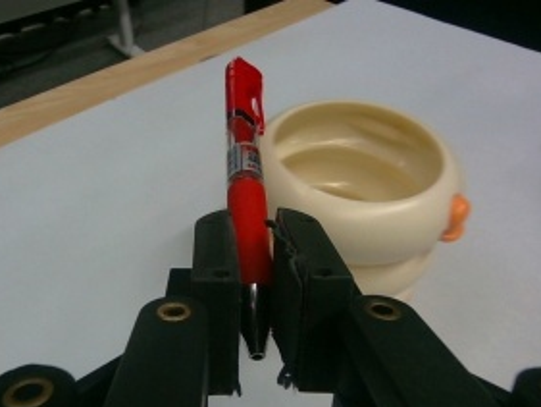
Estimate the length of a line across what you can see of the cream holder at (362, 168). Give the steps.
Real size ≈ 9.4 cm
Edges: (281, 114), (434, 242)
Size in the image = √((434 − 281)² + (242 − 114)²) = 199 px
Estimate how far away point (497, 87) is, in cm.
41.6
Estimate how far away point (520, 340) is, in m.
0.24
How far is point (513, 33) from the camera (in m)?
0.67
